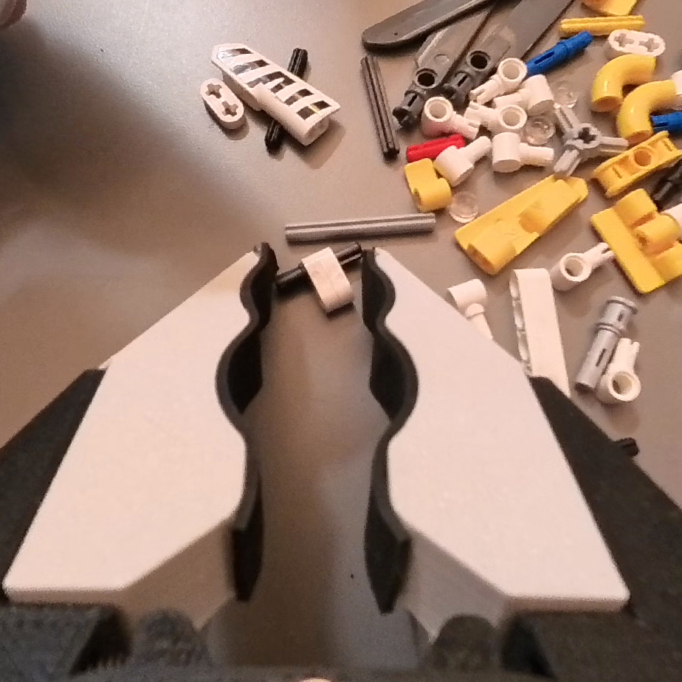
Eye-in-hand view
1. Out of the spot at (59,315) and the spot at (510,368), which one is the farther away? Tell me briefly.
It would be the spot at (59,315).
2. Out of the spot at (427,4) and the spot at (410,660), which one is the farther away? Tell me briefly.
It would be the spot at (427,4).
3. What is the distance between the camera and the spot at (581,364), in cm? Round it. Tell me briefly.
15 centimetres from the camera.
